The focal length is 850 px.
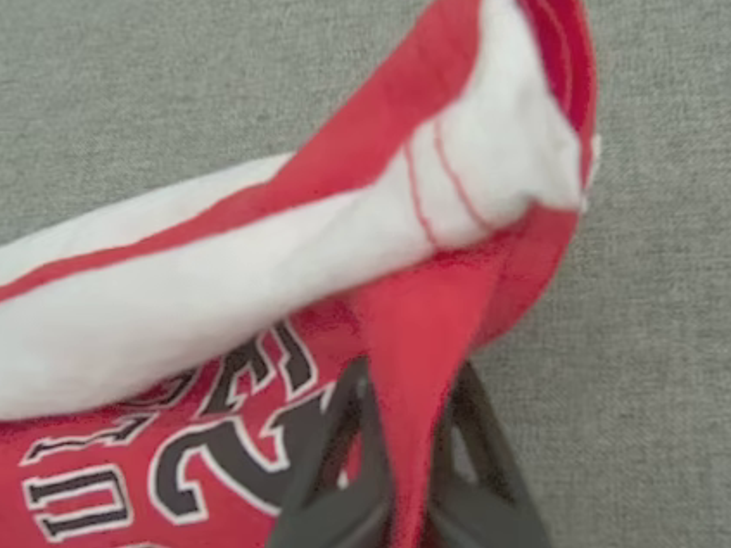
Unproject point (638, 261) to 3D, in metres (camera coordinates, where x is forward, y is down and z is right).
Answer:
(0.176, -0.002, 0.057)

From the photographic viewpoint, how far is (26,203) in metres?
0.232

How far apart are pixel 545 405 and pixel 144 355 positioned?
8.1 cm

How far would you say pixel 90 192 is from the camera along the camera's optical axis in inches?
8.97

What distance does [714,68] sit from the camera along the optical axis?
7.62 inches

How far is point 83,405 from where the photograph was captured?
5.48 inches

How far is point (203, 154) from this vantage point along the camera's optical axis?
0.222m

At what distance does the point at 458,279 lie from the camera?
0.094 meters

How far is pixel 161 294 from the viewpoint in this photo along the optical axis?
4.72 inches

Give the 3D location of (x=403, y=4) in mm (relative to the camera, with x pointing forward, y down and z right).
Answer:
(229, -71, 11)

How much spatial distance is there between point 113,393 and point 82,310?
1.5 centimetres

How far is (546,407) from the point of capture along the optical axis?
6.59 inches

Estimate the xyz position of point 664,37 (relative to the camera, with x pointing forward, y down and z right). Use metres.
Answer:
(0.201, -0.055, 0.070)

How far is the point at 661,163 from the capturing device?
0.609ft
